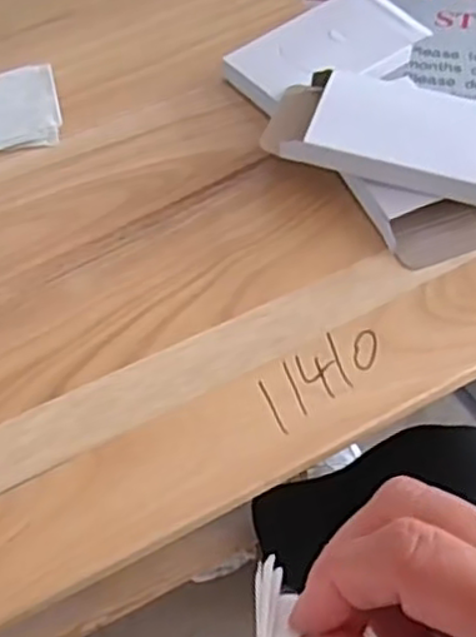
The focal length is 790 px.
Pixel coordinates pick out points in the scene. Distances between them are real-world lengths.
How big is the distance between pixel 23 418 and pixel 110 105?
0.926ft

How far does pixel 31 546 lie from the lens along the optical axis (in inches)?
16.46

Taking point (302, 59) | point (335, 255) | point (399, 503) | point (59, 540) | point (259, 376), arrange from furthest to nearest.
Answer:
point (302, 59)
point (335, 255)
point (259, 376)
point (59, 540)
point (399, 503)

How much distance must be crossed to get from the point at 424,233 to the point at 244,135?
0.162m

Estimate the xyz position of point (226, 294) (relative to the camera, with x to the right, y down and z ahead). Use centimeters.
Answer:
(-0.8, -1.6, 51.7)

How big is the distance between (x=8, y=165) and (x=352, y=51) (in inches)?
11.07

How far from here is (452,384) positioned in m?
0.482

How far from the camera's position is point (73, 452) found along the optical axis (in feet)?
1.481

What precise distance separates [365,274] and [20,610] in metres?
0.295

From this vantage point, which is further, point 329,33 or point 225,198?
point 329,33

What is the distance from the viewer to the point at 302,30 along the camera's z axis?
63.7 centimetres

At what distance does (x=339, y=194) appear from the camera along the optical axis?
567 millimetres

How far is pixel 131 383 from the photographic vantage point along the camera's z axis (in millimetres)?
478

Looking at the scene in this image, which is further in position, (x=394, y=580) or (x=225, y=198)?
(x=225, y=198)

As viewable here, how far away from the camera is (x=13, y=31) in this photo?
67.7cm

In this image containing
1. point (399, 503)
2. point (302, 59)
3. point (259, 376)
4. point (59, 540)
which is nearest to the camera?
point (399, 503)

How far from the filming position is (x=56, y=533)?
0.422 metres

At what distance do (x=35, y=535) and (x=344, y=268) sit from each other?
0.852 ft

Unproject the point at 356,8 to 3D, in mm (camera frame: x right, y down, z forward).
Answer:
(96, -253, 649)

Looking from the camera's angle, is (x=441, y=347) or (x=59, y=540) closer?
(x=59, y=540)

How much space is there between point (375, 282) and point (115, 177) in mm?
205

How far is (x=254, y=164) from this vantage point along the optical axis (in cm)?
58.8

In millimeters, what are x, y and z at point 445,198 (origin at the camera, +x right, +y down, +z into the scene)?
(136, -79, 529)
